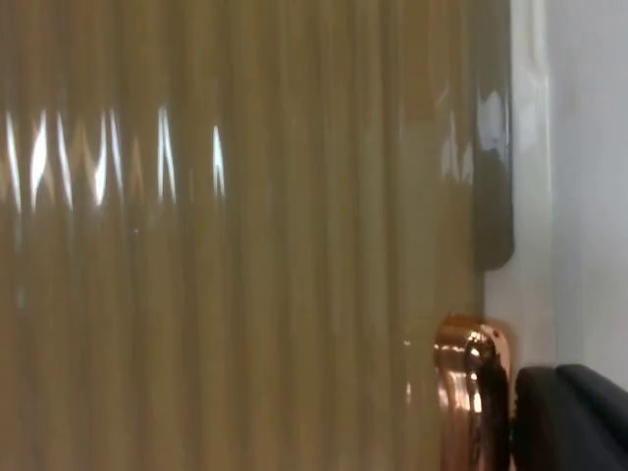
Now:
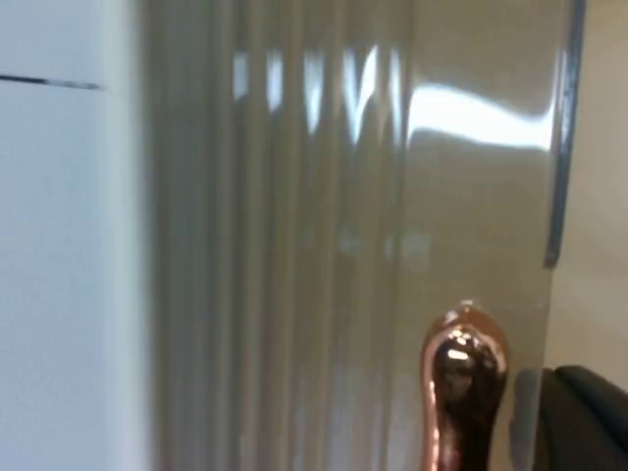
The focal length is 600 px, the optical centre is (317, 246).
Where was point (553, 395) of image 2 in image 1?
on the gripper
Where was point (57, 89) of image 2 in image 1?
out of view
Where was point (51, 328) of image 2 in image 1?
out of view
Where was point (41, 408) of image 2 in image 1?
out of view
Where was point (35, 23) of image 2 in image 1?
out of view
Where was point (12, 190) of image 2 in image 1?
out of view
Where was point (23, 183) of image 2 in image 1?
out of view
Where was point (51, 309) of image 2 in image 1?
out of view
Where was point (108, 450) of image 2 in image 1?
out of view
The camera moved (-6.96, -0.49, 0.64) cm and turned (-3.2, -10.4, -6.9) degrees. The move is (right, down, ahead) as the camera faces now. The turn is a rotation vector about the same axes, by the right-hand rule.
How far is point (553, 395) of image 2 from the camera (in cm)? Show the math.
Same point in image 1: it moves with the camera, so can't triangulate
Estimated depth ≈ 10.3 cm
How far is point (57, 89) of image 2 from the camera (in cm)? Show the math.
Same point in image 1: out of view, so can't triangulate
Estimated depth ≈ 33.6 cm
